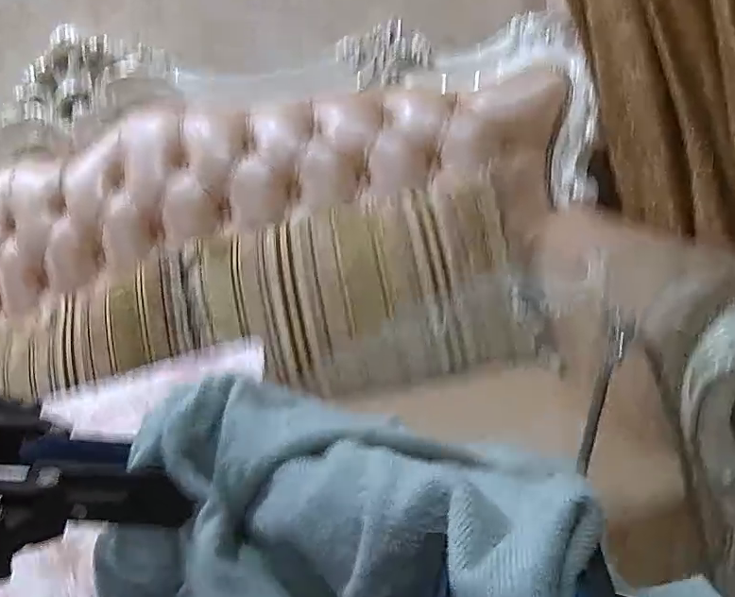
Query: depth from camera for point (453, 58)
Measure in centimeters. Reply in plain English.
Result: It's 121.0 cm away.
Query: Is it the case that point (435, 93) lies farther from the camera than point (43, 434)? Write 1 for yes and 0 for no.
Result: 1
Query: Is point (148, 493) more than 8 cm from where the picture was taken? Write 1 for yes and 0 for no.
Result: 1
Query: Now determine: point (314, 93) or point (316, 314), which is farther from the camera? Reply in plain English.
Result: Point (314, 93), by depth.
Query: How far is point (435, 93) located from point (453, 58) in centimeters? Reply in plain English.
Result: Roughly 14.3 cm.
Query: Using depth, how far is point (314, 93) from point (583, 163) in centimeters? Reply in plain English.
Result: Somewhere around 56.7 cm.
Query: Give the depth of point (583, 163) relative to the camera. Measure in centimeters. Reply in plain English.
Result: 106.6 cm or so.
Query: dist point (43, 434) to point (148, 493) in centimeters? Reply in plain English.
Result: Around 5.1 cm, point to point.
